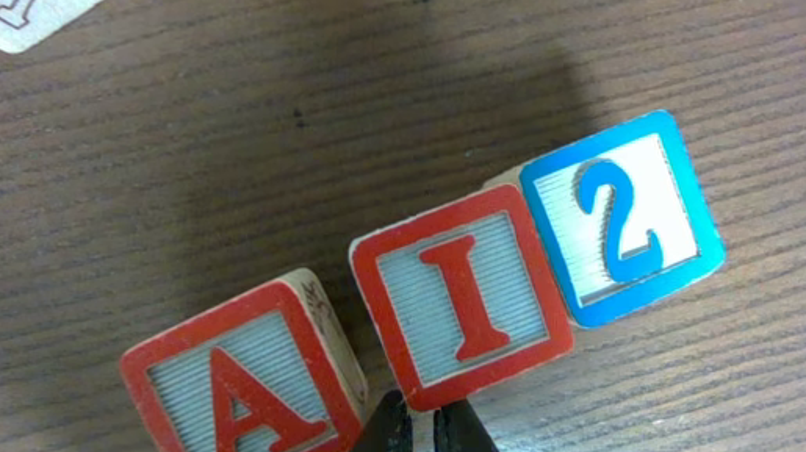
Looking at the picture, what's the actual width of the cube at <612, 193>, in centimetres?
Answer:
That'd be about 2.9 cm.
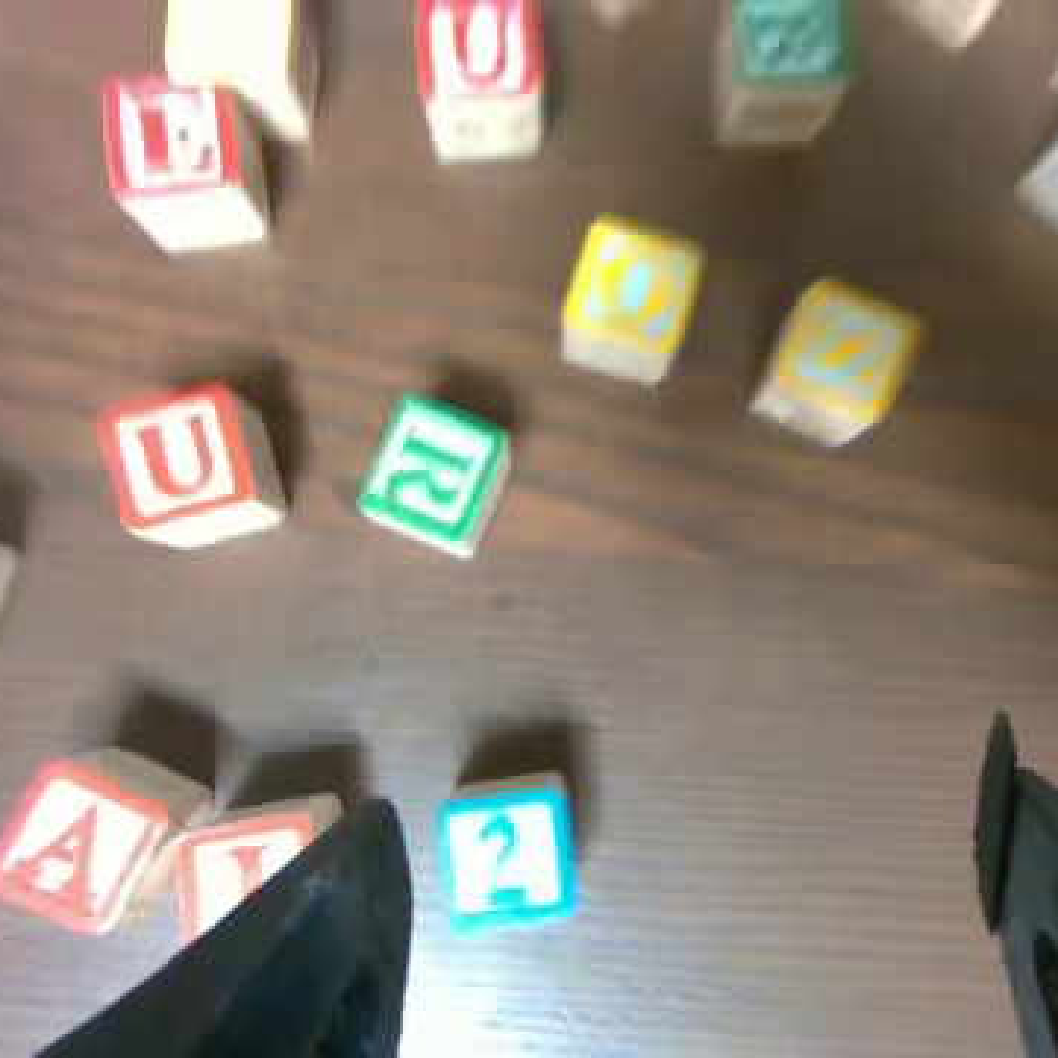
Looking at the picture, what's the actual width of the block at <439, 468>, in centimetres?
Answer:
That'd be about 3.0 cm.
